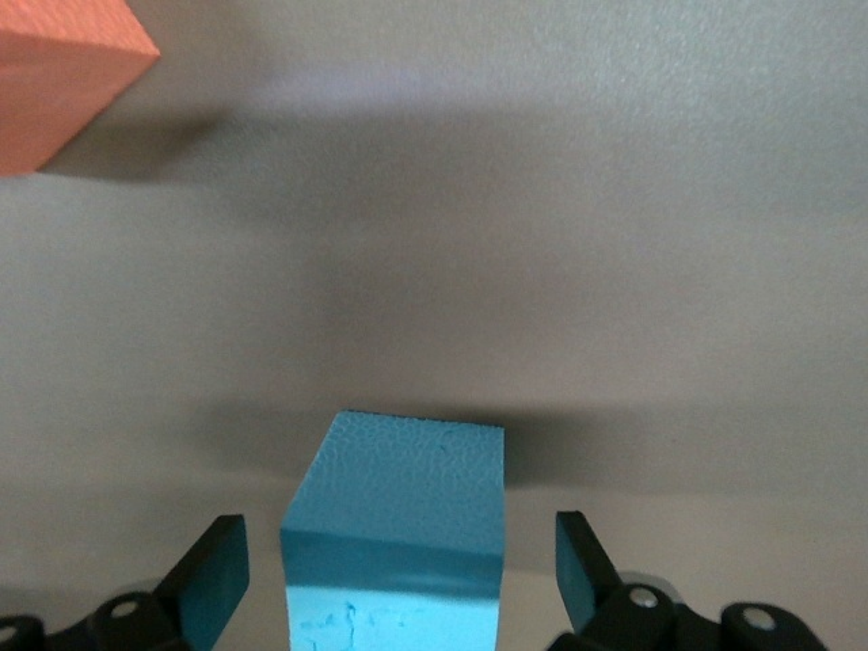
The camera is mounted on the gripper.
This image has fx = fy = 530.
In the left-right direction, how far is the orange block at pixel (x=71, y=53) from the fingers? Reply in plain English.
It comes to 7.6 cm to the left.
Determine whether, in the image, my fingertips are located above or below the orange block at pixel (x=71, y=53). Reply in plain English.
In the image, the fingertips are below the orange block at pixel (x=71, y=53).
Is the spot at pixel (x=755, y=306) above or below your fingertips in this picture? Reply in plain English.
The spot at pixel (x=755, y=306) appears above the fingertips in the picture.
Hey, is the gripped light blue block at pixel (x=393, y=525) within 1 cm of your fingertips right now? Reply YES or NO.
NO
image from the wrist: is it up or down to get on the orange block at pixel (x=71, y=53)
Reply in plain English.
Needs to go up.
